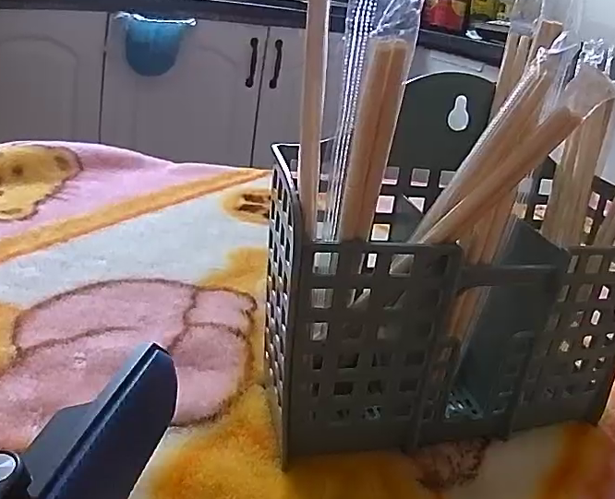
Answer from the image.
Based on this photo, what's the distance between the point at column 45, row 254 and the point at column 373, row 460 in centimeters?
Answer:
approx 27.1 centimetres
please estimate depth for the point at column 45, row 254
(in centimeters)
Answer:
The camera is 37.9 centimetres from the point at column 45, row 254.
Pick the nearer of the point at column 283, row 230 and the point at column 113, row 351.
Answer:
That would be the point at column 283, row 230.
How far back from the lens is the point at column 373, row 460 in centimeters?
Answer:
Estimated at 24.1 centimetres.
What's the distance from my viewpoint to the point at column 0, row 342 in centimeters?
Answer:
I'd say 27.9 centimetres.
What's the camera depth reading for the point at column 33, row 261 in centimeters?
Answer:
Maybe 36.6 centimetres.
